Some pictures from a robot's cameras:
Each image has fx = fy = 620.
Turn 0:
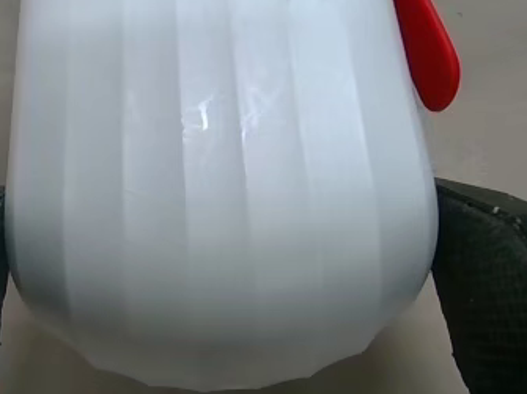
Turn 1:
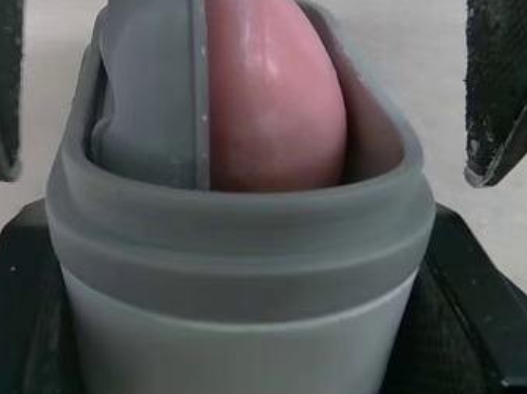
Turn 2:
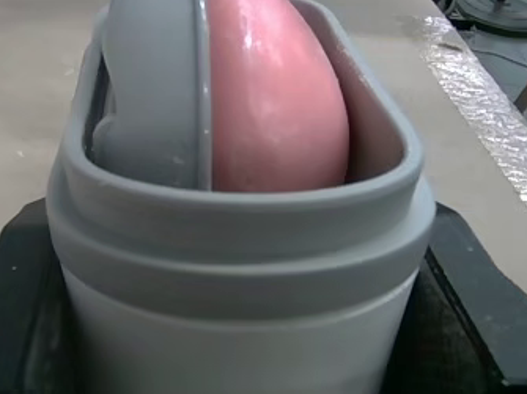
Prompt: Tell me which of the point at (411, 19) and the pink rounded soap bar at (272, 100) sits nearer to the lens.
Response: pink rounded soap bar at (272, 100)

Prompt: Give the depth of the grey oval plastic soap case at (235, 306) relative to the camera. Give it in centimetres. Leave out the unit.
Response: 6

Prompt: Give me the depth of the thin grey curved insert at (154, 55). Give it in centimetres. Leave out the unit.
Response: 6

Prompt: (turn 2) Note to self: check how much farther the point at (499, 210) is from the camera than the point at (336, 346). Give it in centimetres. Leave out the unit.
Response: 17

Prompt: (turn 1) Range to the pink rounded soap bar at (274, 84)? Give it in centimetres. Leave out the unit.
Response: 7

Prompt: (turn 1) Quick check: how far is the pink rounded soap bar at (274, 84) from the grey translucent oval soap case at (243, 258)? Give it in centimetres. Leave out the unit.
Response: 2

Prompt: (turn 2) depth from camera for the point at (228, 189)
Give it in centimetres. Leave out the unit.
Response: 7

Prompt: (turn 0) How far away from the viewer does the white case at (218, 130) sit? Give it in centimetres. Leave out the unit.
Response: 8

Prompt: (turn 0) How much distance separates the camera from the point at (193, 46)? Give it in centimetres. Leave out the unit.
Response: 8

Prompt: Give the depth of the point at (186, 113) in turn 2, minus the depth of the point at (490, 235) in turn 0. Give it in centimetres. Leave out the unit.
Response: -2

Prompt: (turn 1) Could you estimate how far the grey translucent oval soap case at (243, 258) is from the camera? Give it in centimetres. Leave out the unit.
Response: 6

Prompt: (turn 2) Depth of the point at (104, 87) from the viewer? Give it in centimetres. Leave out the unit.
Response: 7

